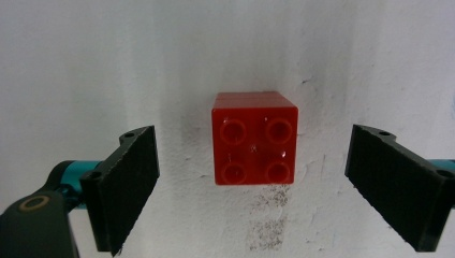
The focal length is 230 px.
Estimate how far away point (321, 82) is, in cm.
12.0
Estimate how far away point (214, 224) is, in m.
0.145
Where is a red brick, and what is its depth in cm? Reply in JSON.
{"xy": [254, 139], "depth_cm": 8.7}
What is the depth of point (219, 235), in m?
0.147
